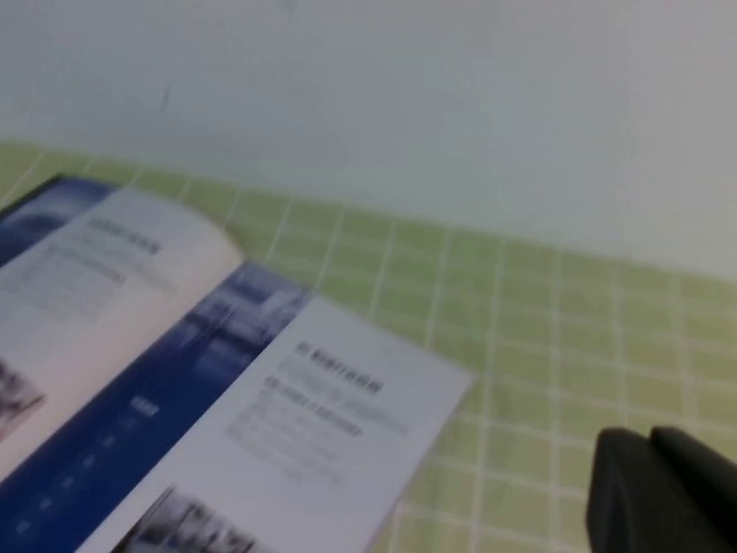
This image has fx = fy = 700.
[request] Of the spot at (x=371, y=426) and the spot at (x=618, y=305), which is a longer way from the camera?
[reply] the spot at (x=618, y=305)
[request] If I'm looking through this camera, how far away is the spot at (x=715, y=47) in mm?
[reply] about 475 mm
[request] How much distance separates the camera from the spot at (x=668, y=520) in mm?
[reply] about 85 mm
